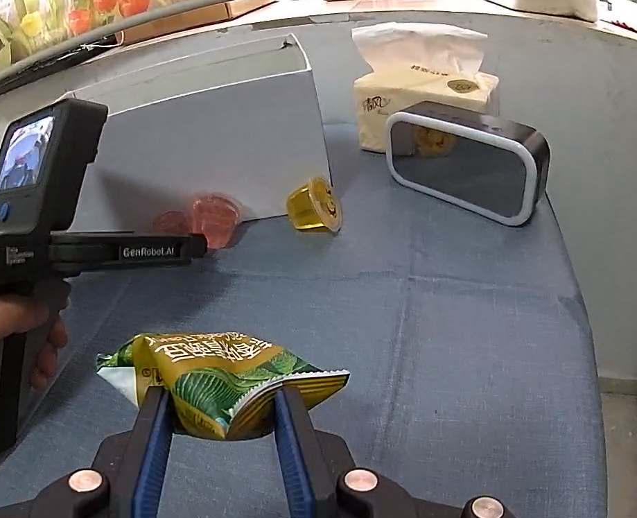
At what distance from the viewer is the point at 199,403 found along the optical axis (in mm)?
107

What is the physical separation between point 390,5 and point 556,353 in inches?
20.52

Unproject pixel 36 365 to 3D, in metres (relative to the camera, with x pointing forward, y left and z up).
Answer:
(0.208, 0.166, -0.063)

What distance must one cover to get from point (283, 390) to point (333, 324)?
141 mm

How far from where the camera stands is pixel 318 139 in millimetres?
323

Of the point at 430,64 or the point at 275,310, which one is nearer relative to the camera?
the point at 275,310

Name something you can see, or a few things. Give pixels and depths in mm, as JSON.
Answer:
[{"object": "crinkly snack packet", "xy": [227, 383], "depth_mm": 114}]

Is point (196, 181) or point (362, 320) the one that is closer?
point (362, 320)

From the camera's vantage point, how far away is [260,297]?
28.5cm

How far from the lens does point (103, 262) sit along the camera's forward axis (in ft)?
0.68

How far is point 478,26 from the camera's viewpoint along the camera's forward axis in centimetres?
47.9

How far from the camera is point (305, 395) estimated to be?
0.14 metres

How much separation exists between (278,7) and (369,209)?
0.48 meters

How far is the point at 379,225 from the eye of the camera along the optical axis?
1.095 ft

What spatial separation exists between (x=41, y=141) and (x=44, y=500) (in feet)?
0.66

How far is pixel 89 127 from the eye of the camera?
0.21 meters

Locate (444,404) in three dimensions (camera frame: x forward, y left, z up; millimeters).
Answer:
(208, -69, -73)

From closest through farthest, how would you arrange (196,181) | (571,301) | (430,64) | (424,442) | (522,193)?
(424,442), (571,301), (522,193), (196,181), (430,64)
